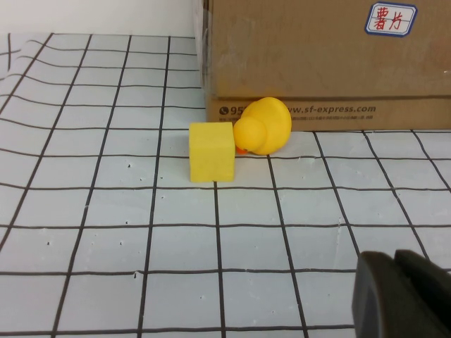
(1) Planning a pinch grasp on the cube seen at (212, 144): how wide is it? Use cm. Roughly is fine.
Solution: 4 centimeters or so.
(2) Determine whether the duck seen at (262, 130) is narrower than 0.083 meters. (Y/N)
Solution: Y
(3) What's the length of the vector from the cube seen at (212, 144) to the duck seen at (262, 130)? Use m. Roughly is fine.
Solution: Looks like 0.05 meters.
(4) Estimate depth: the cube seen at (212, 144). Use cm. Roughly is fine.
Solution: 34 centimeters or so.
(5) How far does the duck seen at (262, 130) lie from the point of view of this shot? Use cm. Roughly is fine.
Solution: Roughly 37 centimeters from the viewpoint.
